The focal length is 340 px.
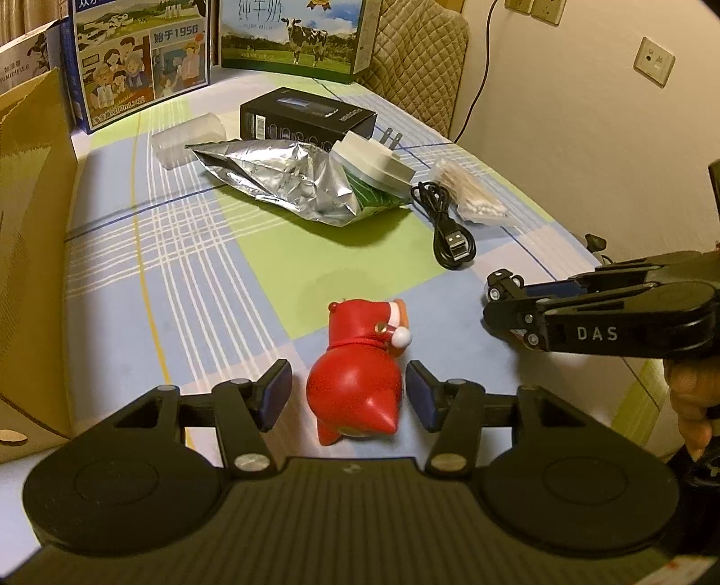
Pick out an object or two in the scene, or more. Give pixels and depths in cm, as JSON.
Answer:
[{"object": "red figurine", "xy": [356, 383], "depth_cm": 12.7}, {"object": "counter", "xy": [189, 252], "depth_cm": 22.6}]

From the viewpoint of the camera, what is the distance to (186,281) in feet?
0.684

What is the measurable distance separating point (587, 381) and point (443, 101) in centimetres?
89.1

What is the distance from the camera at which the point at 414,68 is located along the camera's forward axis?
2.375 feet

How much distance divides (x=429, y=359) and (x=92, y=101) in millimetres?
509

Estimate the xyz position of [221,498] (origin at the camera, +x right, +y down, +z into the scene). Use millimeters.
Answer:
(-24, 39, 49)

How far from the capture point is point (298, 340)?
193 mm

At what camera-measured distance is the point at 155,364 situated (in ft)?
0.548

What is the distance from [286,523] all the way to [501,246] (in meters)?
0.284

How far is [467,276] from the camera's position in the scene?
0.246 meters

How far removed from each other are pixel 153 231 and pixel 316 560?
0.264m

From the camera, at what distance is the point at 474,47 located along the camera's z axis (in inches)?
29.05

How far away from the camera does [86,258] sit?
0.676ft

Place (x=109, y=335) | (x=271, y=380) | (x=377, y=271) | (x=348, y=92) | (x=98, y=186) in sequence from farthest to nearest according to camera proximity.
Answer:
(x=348, y=92), (x=98, y=186), (x=377, y=271), (x=109, y=335), (x=271, y=380)

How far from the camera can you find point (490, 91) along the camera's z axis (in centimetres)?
77.1

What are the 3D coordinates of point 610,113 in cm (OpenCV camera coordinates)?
(58.9, -38.8, 51.6)

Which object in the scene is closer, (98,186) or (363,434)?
(363,434)

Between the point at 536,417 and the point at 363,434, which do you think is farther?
the point at 363,434
